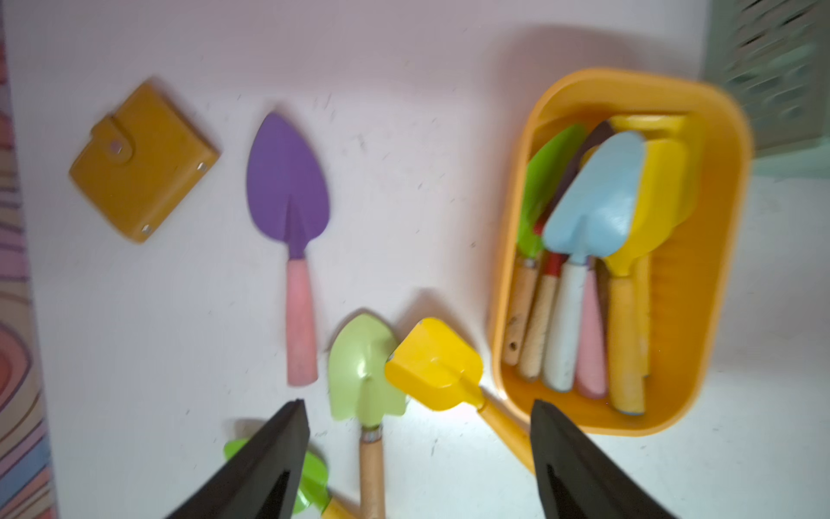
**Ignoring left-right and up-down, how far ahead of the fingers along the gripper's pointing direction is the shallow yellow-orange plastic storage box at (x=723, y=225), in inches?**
5.4 inches

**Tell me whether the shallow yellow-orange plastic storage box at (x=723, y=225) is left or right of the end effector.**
Right

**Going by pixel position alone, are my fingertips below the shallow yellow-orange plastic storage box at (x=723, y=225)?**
Yes

